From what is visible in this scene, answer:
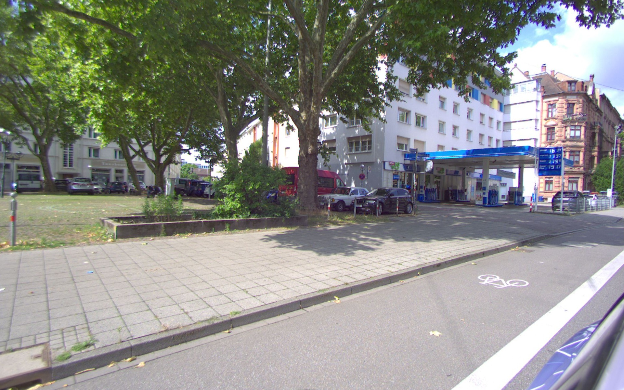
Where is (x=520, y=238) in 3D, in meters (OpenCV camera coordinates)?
(6.87, 1.46, 10.44)

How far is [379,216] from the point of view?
49.2ft

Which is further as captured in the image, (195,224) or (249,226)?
(249,226)

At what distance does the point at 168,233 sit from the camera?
8.04m

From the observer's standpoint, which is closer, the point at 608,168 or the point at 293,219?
the point at 293,219

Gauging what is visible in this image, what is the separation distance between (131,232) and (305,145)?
8.45 m

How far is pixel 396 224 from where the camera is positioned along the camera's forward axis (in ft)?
40.1

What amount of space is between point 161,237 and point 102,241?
46.5 inches

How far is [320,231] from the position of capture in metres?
9.69

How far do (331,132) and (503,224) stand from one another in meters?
24.2

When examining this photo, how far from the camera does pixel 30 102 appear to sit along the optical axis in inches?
1558

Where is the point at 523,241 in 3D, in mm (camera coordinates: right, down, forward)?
(6676, 1510, 9970)

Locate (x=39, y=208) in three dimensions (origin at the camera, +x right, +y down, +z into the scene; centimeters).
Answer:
(-1057, 66, 1270)

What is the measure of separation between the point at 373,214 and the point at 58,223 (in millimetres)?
11568

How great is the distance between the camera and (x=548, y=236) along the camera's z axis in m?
11.8

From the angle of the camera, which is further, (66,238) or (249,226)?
(249,226)

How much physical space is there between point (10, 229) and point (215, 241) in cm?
488

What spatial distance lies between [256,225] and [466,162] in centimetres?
3543

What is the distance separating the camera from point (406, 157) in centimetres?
3310

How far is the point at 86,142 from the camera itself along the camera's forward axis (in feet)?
165

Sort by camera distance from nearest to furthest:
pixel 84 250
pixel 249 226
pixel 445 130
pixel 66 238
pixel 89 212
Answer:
pixel 84 250 < pixel 66 238 < pixel 249 226 < pixel 89 212 < pixel 445 130

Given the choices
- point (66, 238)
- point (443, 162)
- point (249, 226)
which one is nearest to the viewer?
point (66, 238)

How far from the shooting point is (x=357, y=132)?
33.4 meters
